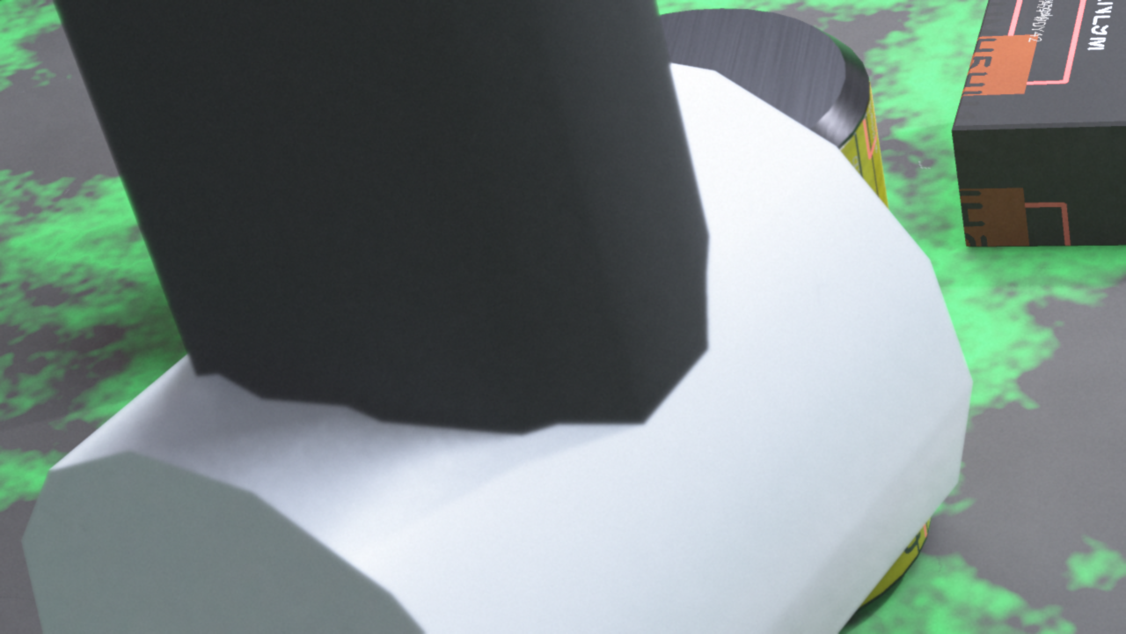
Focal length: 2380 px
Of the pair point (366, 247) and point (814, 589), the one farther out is point (814, 589).
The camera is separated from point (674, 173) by 265 mm.
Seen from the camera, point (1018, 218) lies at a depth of 572 mm.
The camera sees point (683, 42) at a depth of 462 mm.
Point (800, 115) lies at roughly 430 mm from the camera.
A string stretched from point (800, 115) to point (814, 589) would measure 163 mm.
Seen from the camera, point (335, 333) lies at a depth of 250 mm.
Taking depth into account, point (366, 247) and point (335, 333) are 11 mm apart.
